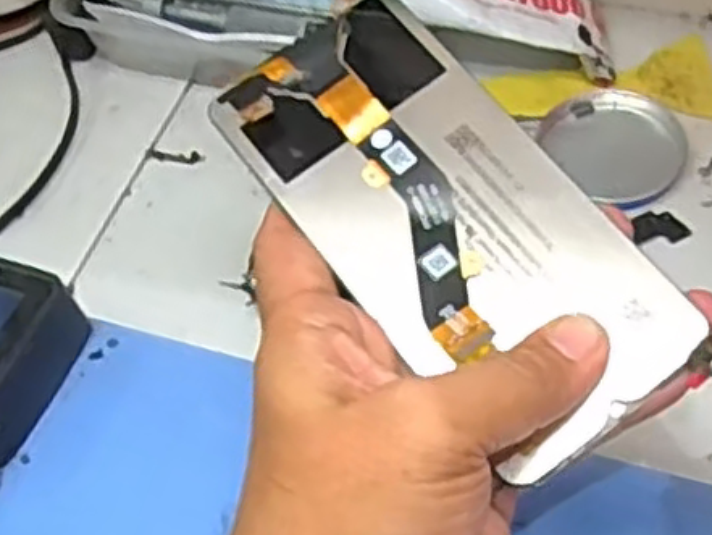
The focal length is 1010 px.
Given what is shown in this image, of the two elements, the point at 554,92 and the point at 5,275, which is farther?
the point at 554,92

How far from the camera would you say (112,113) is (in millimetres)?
489

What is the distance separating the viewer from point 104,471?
0.370 meters

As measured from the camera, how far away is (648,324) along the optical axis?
0.268 m

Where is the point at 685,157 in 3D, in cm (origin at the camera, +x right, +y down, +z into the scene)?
(14.4, -4.8, 43.3)

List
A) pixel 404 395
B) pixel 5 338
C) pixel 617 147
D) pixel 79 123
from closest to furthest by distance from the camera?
pixel 404 395 < pixel 5 338 < pixel 617 147 < pixel 79 123

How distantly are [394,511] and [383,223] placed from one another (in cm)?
10.4

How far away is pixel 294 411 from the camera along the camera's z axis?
240 millimetres

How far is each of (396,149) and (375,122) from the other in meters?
0.012

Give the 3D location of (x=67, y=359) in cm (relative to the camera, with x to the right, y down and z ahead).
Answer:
(-10.7, 3.5, 39.1)

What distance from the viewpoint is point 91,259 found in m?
0.440

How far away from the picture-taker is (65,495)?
1.196ft

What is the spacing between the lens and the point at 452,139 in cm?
30.5

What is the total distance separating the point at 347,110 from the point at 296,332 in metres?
0.085

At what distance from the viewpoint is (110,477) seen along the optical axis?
369mm

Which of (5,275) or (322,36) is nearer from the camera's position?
(322,36)

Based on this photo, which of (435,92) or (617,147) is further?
(617,147)

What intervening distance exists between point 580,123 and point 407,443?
10.49 inches

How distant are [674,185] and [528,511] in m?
0.170

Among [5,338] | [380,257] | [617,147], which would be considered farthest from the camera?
[617,147]

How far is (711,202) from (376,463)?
0.258 metres

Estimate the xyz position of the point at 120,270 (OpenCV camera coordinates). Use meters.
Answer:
(-0.098, 0.002, 0.437)

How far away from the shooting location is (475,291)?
0.283 metres
